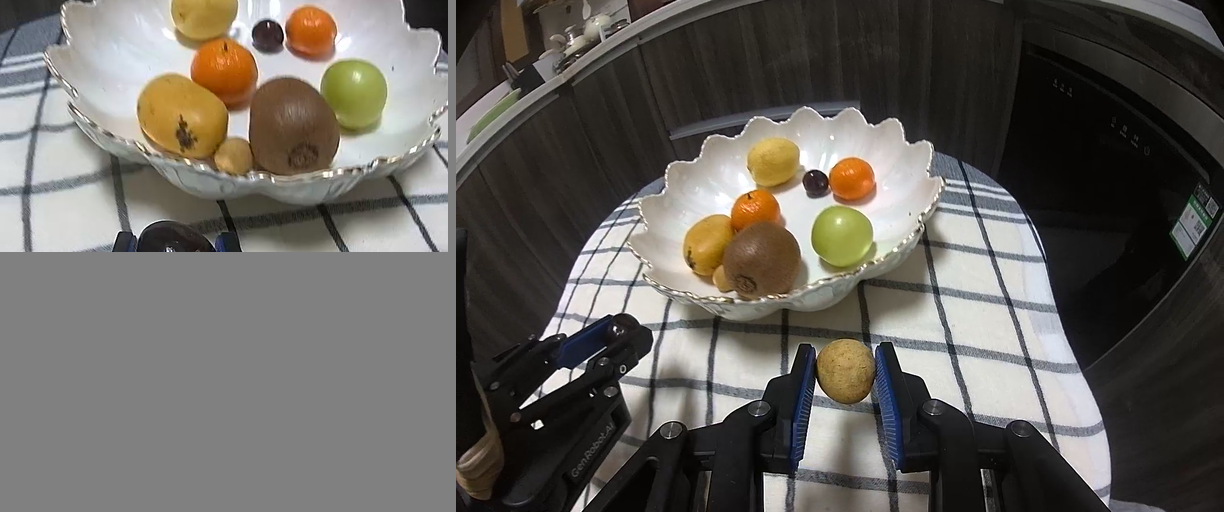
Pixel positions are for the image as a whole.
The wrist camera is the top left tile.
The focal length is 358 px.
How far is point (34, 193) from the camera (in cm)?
22.3
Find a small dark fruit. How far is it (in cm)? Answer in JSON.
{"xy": [268, 35], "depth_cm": 28.4}
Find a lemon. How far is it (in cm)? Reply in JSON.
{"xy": [203, 8], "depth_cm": 27.2}
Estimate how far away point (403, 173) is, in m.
0.22
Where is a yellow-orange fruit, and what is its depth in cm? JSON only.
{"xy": [181, 115], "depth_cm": 19.8}
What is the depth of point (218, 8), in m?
0.27
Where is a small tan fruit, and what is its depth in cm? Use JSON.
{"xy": [234, 156], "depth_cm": 20.1}
